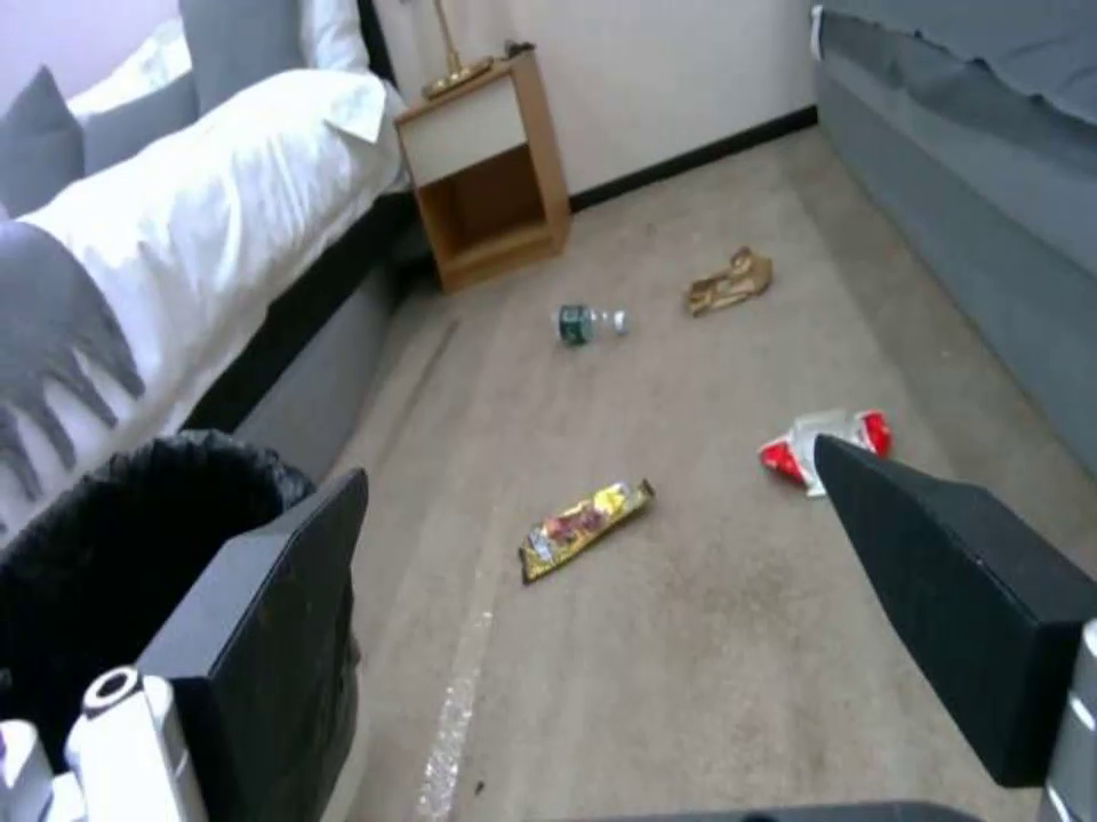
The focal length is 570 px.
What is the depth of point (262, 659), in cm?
8.1
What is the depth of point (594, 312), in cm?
126.1
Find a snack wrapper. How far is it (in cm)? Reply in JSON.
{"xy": [790, 454], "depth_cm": 75.8}
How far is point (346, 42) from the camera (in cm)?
174.6
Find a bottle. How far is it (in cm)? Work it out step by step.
Position in the image: (581, 323)
Endpoints: (555, 325), (626, 325)
Apparent span = 626 - 555 = 71 px
Actual span ~ 15.7 cm
Distance = focal length * actual span / apparent span = 570 * 15.7 / 71 = 126.0 cm
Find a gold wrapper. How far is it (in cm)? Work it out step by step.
Position in the image: (561, 538)
Endpoints: (571, 507), (593, 543)
Apparent span = sqrt((593 - 571)**2 + (543 - 507)**2) = 42 px
Actual span ~ 6.1 cm
Distance = focal length * actual span / apparent span = 570 * 6.1 / 42 = 82.8 cm
